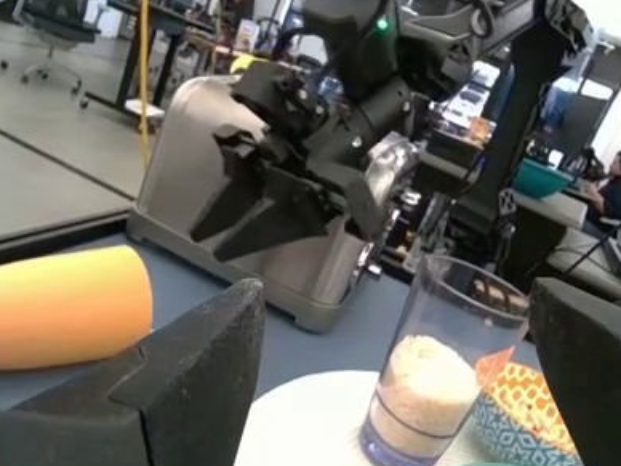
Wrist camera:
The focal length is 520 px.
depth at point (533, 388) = 49.1 cm
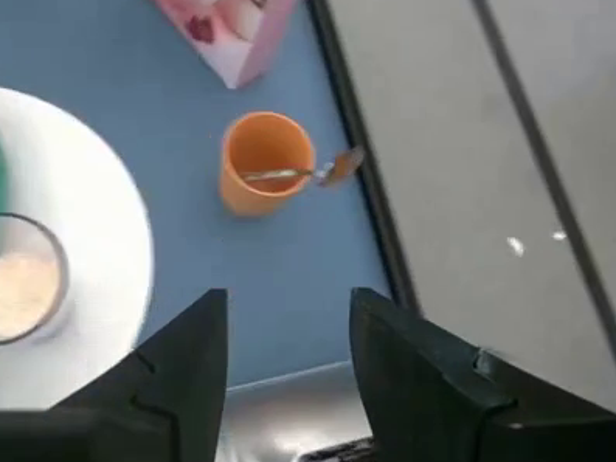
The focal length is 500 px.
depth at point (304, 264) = 52.2 cm
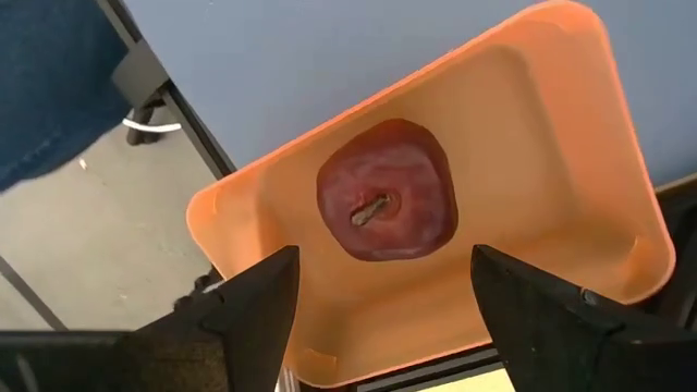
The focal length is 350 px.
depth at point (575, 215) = 19.6 cm
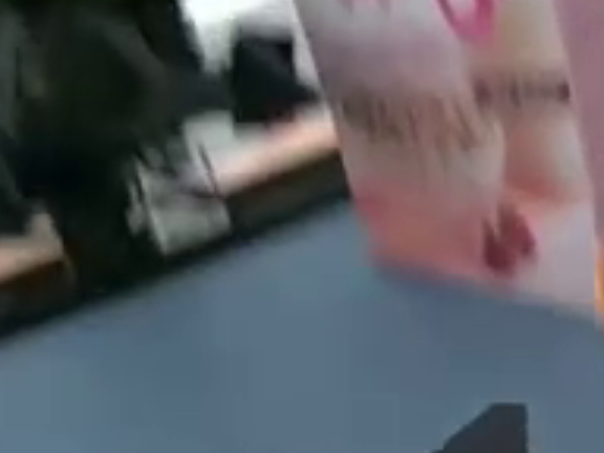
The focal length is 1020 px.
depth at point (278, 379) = 57.5 cm
